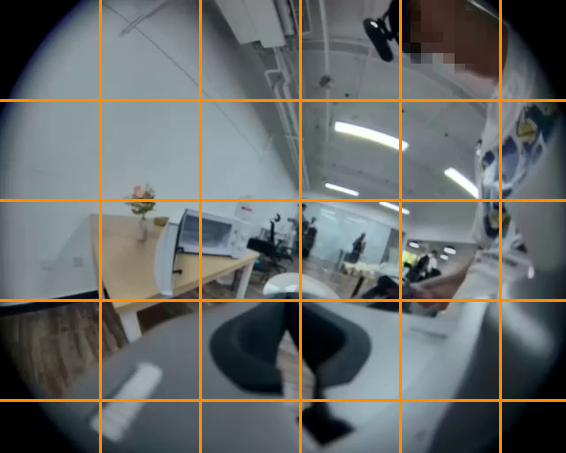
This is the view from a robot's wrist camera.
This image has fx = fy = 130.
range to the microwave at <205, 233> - 0.91m
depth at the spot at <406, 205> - 4.44m
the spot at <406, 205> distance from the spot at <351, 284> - 4.35m
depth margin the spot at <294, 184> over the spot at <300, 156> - 2.15m
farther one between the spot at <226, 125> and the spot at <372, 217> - The spot at <372, 217>
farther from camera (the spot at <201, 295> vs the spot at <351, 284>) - The spot at <351, 284>
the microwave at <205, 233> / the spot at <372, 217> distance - 5.90m
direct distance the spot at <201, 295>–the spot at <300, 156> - 3.41m
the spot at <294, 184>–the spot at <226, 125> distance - 4.07m
